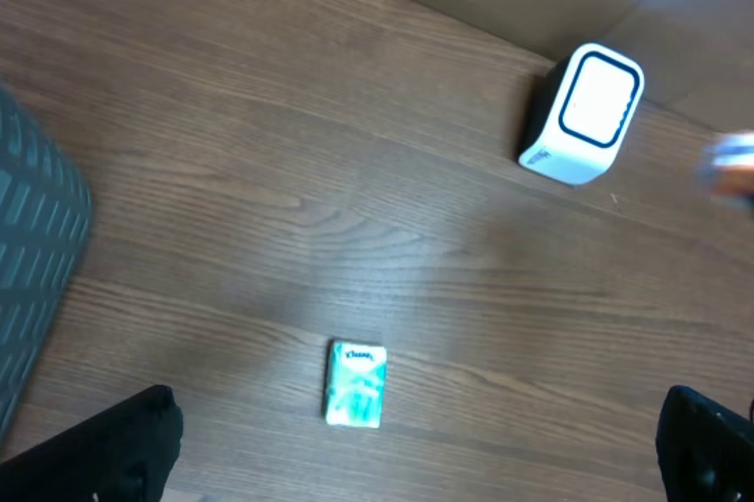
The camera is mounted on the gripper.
How far must the jaws travel forward to reach the level of the grey ribbed bin near (21, 195)? (Unit: cm)
16cm

Left of the end effector or right of it, where's the grey ribbed bin near (21, 195)?
Left

